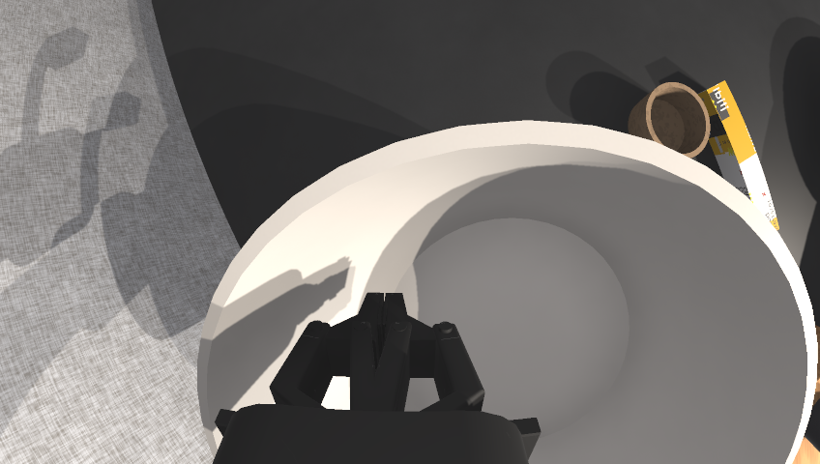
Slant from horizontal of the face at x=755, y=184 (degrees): 0
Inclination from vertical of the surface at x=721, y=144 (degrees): 0
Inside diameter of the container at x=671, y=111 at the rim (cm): 3.5
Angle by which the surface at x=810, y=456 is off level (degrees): 0
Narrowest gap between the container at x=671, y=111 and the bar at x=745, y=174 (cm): 1.4
